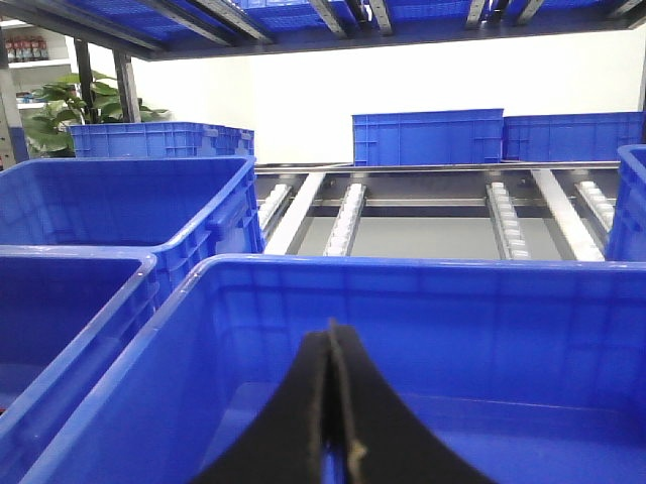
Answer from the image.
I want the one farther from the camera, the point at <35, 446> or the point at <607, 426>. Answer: the point at <607, 426>
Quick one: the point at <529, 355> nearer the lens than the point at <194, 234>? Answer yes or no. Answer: yes
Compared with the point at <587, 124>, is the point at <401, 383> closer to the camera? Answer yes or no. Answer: yes
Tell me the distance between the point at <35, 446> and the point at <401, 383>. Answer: about 13.0 in
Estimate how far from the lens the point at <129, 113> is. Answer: about 85.7 in
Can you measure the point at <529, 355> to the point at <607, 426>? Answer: about 3.8 in
